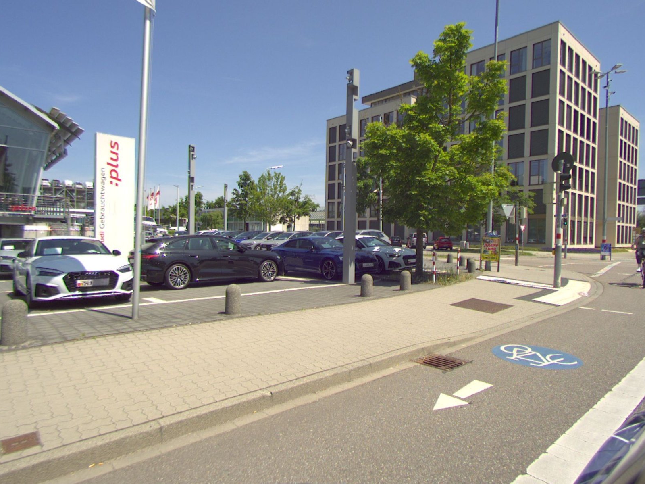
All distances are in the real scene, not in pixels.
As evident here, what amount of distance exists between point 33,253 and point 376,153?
9.49 metres

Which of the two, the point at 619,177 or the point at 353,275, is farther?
the point at 619,177

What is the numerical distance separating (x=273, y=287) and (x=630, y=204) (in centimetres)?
8505

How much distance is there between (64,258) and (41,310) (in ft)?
3.51

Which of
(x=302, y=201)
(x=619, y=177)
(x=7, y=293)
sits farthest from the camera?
(x=619, y=177)

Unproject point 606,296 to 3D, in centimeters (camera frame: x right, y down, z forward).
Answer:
(681, 125, 1001)

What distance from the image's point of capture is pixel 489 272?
1415 centimetres

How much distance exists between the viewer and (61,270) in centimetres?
704

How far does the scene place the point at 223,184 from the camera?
127 feet

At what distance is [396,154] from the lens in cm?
1102

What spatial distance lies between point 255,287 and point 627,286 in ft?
35.3

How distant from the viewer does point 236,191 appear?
50.2 metres

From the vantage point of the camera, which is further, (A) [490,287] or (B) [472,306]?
(A) [490,287]

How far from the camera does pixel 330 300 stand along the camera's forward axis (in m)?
8.08

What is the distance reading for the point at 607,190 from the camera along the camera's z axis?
6966 cm

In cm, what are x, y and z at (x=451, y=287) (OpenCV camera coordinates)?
(324, 110, 1030)

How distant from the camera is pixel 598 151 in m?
60.0

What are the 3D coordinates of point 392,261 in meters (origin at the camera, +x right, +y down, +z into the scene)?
(2.41, 0.65, 14.15)

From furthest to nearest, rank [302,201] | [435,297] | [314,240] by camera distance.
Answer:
[302,201] > [314,240] > [435,297]

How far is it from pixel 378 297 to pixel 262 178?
96.0 feet

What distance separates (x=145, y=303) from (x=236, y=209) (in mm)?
45535

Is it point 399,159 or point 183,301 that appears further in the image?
point 399,159

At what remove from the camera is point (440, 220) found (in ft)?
40.7
